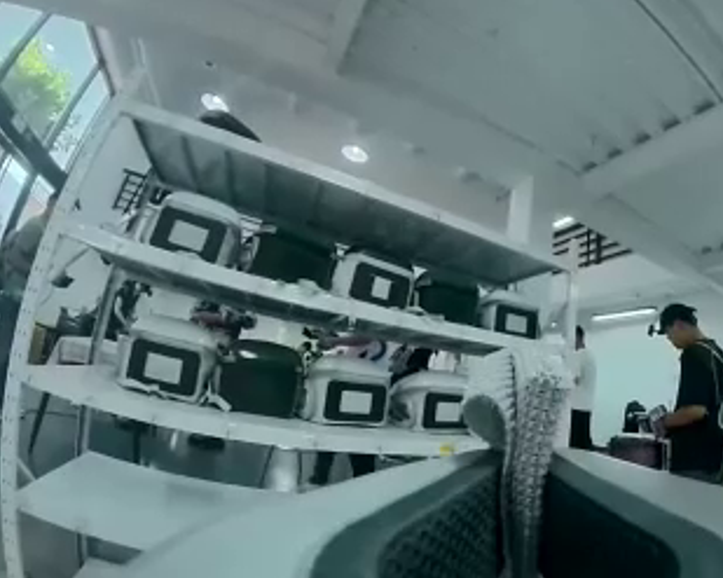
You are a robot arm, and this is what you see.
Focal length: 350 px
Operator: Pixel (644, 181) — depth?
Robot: 2.05 metres
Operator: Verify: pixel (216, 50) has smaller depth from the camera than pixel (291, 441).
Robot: No
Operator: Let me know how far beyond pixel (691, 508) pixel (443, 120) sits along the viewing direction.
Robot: 2.08 metres
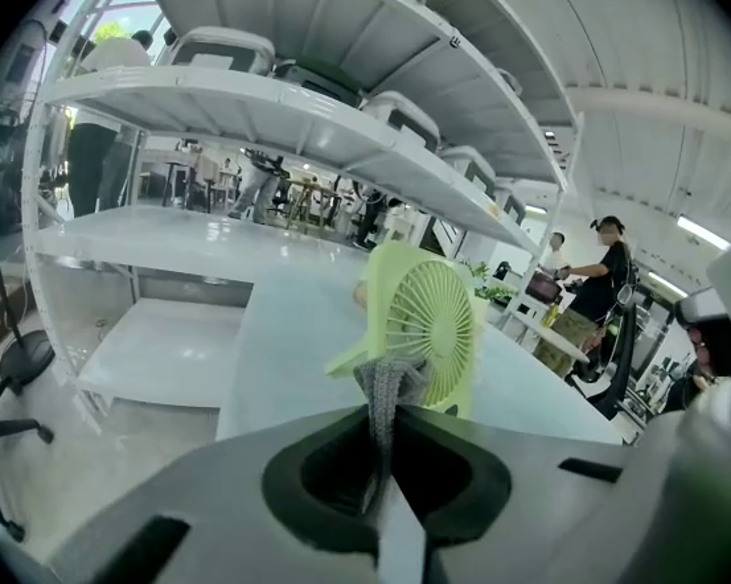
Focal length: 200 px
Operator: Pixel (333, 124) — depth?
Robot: 0.36 metres
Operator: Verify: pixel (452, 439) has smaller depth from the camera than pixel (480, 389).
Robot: Yes
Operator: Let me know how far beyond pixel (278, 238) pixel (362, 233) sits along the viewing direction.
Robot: 3.40 metres
